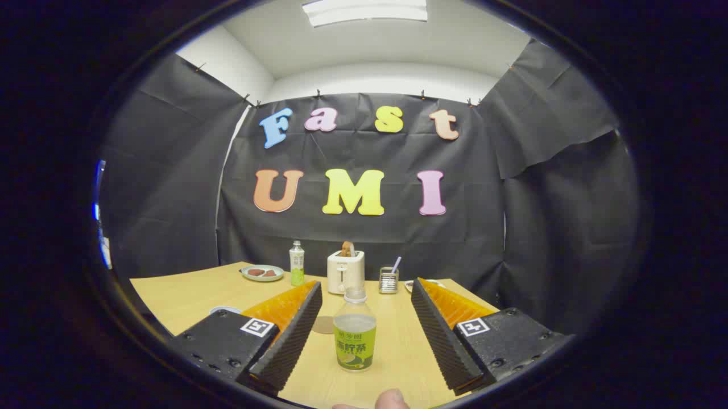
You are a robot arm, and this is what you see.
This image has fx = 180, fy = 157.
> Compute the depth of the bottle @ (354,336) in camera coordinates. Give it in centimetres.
18.2
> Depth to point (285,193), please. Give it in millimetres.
967
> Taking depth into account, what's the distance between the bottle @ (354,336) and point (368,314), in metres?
0.044
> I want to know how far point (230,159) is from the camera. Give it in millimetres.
971
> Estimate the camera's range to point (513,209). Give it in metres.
0.738
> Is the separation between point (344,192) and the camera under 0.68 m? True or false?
false
